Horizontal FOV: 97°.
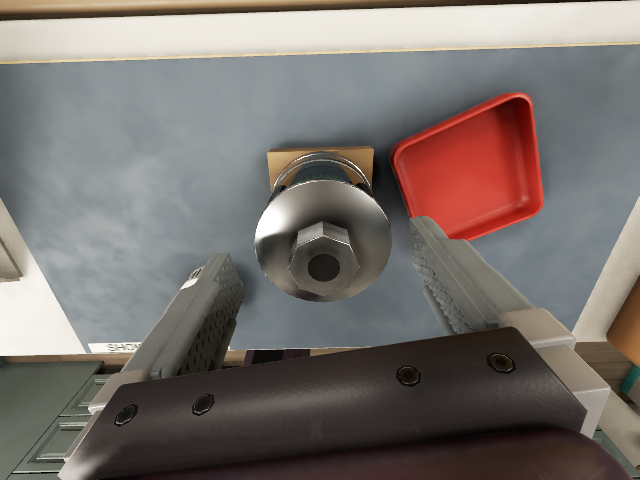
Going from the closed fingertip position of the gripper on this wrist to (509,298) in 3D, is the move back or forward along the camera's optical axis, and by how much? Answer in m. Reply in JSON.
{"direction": "back", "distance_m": 0.072}

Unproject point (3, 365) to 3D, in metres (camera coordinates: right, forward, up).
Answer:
(-1.785, 1.595, -0.708)

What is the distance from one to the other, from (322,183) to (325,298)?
7.1cm

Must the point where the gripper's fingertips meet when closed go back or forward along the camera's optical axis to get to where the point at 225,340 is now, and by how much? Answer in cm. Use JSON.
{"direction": "back", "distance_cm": 2.8}

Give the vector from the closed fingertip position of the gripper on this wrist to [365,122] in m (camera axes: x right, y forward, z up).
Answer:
(0.034, 0.066, 0.101)

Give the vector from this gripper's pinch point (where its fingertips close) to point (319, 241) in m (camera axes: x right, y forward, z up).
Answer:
(-0.001, -0.020, 0.009)

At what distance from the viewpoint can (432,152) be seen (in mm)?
226

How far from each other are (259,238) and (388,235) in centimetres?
7.1

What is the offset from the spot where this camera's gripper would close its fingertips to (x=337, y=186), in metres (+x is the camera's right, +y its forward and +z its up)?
(0.008, -0.011, 0.037)

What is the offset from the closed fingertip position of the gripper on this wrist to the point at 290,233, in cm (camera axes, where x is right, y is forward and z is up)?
(-1.7, -0.3, 1.3)

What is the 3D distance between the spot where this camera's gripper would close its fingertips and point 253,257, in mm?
136

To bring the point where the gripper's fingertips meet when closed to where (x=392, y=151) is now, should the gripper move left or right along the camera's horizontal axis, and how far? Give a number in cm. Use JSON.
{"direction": "right", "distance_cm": 5.5}

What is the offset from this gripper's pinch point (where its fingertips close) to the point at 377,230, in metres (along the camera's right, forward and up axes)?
(0.030, -0.001, 0.015)

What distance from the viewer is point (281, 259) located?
0.158 m

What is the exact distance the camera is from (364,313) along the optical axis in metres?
0.304

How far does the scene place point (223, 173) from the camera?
236 millimetres

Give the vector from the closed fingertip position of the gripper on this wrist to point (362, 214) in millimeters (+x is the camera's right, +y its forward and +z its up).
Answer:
(21, -6, 23)

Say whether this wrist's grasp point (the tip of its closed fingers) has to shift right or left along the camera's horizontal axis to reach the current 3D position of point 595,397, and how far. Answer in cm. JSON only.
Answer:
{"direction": "right", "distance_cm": 5.5}

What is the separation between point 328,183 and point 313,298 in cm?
7.2

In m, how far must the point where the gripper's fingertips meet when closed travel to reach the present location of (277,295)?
0.154
